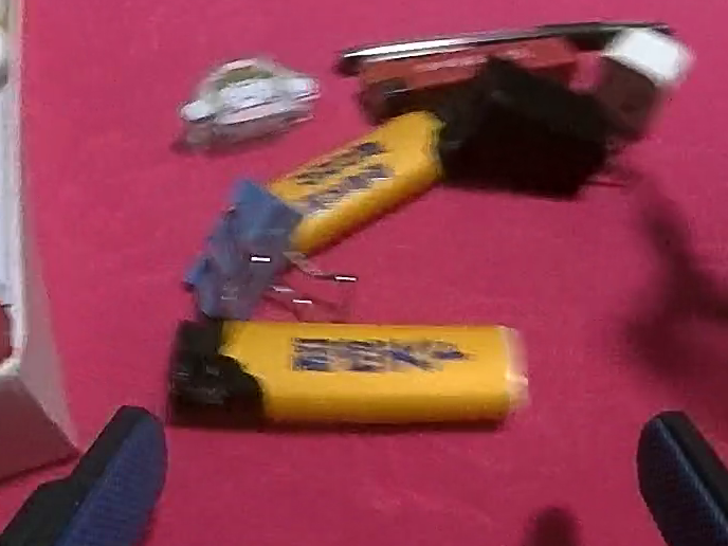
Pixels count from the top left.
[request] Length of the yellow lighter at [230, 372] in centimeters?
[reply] roughly 7.9 cm
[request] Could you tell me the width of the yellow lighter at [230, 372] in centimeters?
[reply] roughly 2.3 cm
